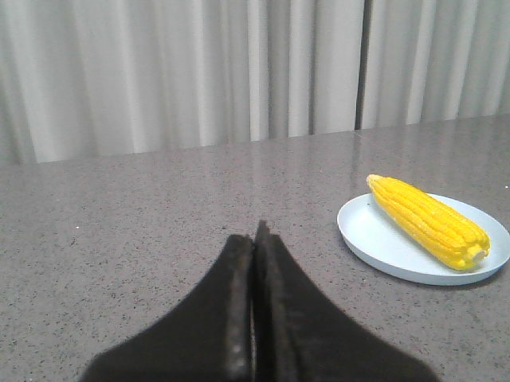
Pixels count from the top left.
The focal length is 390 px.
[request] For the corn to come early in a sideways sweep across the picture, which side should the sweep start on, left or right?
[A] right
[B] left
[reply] [A]
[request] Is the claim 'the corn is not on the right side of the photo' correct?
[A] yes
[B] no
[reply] [B]
